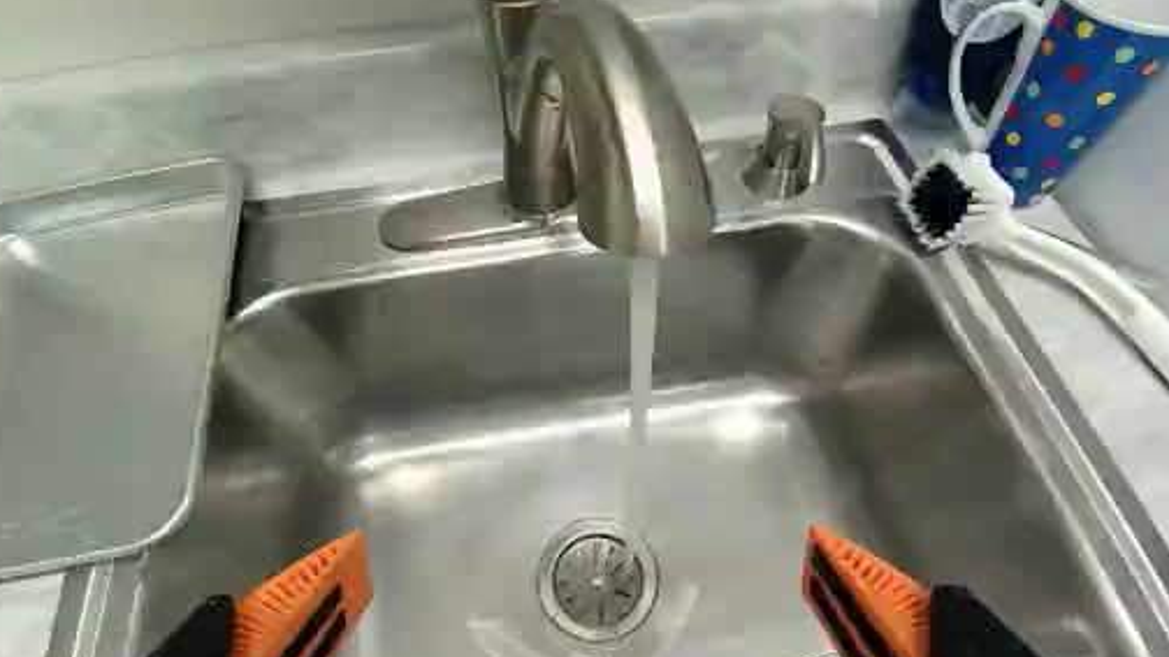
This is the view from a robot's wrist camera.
If a hook dragged the white-handled brush at column 1116, row 302 horizontally until it lined up with the picture's centre, would it move left or right?
(A) right (B) left
B
Scanning this photo from top to bottom, which of the brushed-metal faucet at column 618, row 112 or the white-handled brush at column 1116, row 302 do you reach last?
(A) the brushed-metal faucet (B) the white-handled brush
B
Which of the brushed-metal faucet at column 618, row 112 or the drain at column 599, row 581 leaves more empty space between itself and the bottom of the image?
(A) the brushed-metal faucet (B) the drain
A
Suppose a depth sensor's output is colored so far things are bright and near things are dark. Which of the white-handled brush at column 1116, row 302 or the brushed-metal faucet at column 618, row 112 shows up darker?
(A) the white-handled brush (B) the brushed-metal faucet
B
If this image were projected onto a thin translucent screen, which side of the brushed-metal faucet at column 618, row 112 would the white-handled brush at column 1116, row 302 seem to be on, right or left, to someone standing behind the screen?
(A) right (B) left
B
If a photographer sorted just the drain at column 599, row 581 and the brushed-metal faucet at column 618, row 112 into near and far layers, would the brushed-metal faucet at column 618, row 112 go in the foreground or the background?
(A) the foreground (B) the background
A
